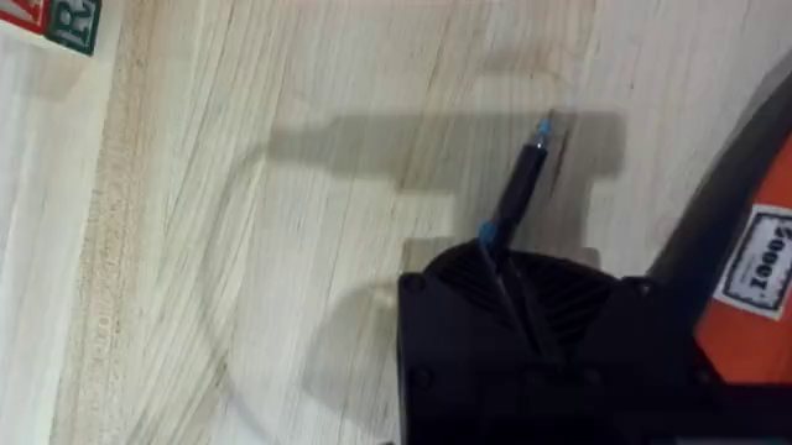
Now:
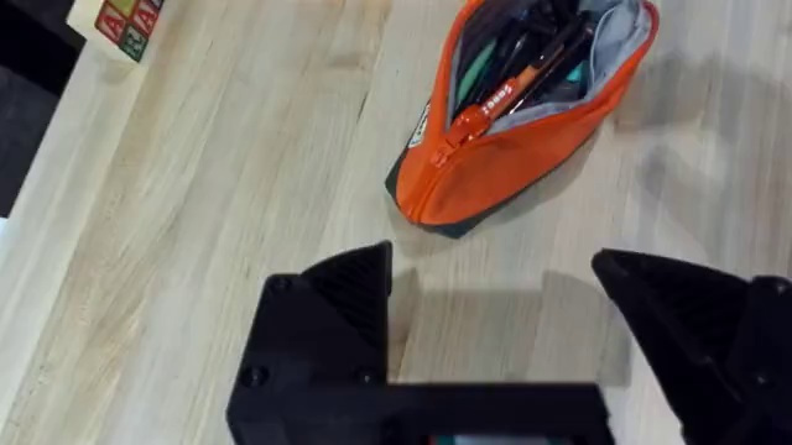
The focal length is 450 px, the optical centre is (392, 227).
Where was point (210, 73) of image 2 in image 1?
[240, 80]
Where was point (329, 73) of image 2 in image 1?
[486, 85]
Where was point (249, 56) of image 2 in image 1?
[313, 42]
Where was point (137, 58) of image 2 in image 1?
[87, 49]
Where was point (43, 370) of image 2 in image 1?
out of view
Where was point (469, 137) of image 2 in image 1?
out of view
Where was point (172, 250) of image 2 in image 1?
[226, 423]
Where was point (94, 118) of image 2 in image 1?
[32, 169]
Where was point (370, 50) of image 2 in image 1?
[570, 32]
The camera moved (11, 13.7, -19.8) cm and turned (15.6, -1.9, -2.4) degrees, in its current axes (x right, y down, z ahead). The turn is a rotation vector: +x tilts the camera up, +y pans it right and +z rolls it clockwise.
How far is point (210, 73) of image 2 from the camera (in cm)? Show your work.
Same point in image 1: (240, 80)
Lens distortion: small
With the camera's turn undone = (240, 80) rotated by (-15.6, 1.9, 2.4) degrees = (267, 203)
Disparity in y = 203 - 73 = 130 px
Pixels from centre = 203 - 227 = -24 px
Depth = (focal length × move down - pixels from centre × move ahead) / disparity = (450 × 13.7 - (-24) × (-19.8)) / 130 = (6165 - 475.2) / 130 = 5689.8 / 130 = 43.8 cm
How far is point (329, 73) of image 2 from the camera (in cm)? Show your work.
Same point in image 1: (486, 85)
Lens distortion: small
With the camera's turn undone = (486, 85) rotated by (-15.6, 1.9, 2.4) degrees = (500, 216)
Disparity in x = 500 - 329 = 171 px
Pixels from centre = 500 - 392 = 108 px
Depth = (focal length × move right - pixels from centre × move ahead) / disparity = (450 × 11 - 108 × (-19.8)) / 171 = (4950 - (-2138.4)) / 171 = 7088.4 / 171 = 41.5 cm
